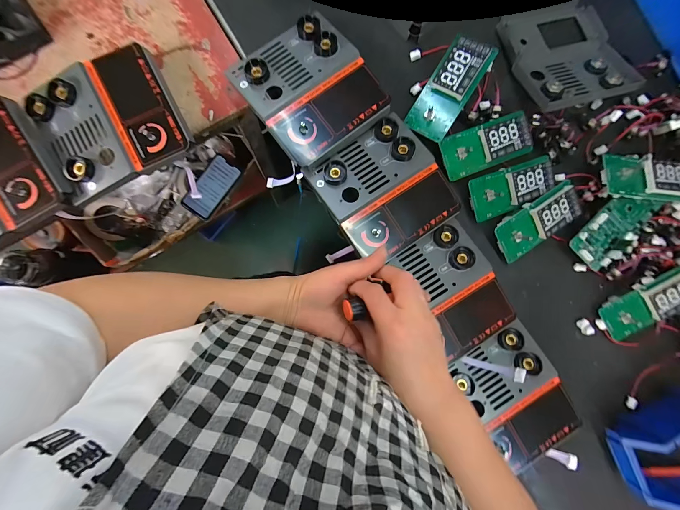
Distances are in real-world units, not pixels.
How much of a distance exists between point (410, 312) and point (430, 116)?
0.951 ft

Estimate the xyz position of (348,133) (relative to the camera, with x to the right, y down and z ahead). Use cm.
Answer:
(1.1, -15.7, 38.6)

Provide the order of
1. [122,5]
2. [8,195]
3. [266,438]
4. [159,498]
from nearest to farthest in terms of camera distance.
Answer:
[159,498]
[266,438]
[8,195]
[122,5]

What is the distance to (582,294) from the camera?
456 mm

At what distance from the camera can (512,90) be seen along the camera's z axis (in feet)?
1.471

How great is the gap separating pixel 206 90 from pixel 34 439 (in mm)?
446

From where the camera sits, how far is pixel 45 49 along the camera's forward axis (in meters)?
0.398

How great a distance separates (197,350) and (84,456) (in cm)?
5.6

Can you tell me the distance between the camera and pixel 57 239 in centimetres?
69.0

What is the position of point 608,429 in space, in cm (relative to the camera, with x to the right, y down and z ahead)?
(39.6, 25.7, 44.2)

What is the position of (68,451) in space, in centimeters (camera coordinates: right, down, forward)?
(-9.7, 7.0, 10.7)

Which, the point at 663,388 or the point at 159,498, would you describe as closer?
the point at 159,498

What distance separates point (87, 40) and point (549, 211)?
67.8 centimetres

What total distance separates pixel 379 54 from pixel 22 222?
532mm

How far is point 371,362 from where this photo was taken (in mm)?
270

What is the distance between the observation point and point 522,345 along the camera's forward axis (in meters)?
0.409

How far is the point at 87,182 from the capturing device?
1.238ft

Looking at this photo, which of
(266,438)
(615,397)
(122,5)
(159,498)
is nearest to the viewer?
(159,498)

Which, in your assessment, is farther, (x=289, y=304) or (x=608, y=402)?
(x=608, y=402)

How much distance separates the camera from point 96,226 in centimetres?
74.7

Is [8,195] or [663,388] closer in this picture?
[8,195]

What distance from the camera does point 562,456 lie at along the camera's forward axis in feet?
1.405

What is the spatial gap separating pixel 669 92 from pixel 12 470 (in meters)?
0.793
